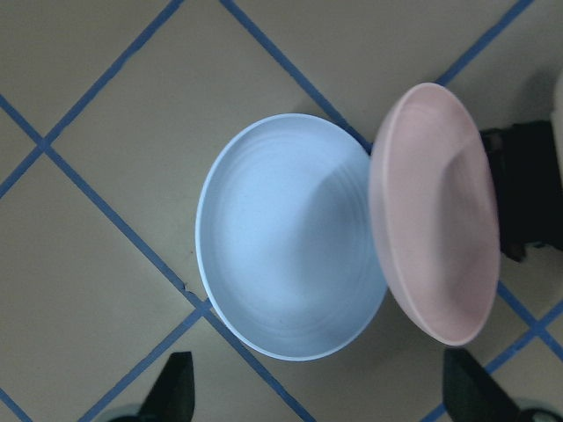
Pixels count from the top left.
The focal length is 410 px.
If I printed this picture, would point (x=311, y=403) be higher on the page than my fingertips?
no
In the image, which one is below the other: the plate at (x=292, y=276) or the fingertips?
the fingertips
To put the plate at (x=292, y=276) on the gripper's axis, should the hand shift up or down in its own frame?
down
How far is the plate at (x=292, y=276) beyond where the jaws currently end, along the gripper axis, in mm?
around 212mm
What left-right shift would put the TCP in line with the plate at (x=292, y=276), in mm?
6mm left
